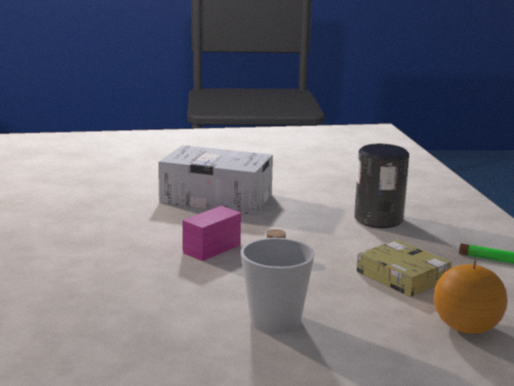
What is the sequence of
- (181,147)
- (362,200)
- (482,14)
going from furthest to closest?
(482,14), (181,147), (362,200)

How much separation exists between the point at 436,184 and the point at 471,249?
30.3 cm

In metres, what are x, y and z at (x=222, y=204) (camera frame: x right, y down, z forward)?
(-0.052, 0.018, 1.208)

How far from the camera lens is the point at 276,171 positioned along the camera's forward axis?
139.9cm

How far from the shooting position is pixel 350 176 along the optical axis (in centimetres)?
138.2

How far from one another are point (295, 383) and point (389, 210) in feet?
1.419

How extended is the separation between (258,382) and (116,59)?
9.761ft

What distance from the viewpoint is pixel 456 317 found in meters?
0.845

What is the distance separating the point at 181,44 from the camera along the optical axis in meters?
3.569

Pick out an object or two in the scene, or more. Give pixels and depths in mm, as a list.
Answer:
- cup [276, 285]: 834 mm
- box [215, 178]: 1197 mm

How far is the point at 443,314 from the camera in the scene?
85.9cm

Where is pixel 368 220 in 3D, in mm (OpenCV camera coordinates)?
(162, 40, 1156)

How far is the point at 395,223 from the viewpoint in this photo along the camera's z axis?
115.8cm

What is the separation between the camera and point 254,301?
85.7 centimetres

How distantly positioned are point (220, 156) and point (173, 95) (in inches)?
96.48

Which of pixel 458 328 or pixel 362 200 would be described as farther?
pixel 362 200

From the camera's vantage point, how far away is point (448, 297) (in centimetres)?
84.9

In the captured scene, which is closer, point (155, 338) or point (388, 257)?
point (155, 338)
